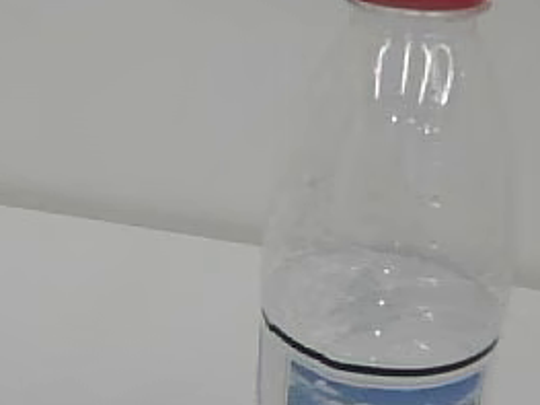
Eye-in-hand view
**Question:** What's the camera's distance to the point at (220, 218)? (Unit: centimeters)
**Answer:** 54.9 cm

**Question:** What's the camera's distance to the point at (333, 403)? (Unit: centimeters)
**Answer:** 23.2 cm

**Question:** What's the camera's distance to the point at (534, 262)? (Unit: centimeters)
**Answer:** 52.4 cm

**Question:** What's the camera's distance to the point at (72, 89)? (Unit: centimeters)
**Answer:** 53.4 cm

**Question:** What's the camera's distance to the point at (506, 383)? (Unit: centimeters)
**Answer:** 43.4 cm

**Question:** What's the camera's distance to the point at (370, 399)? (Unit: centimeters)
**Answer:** 23.0 cm

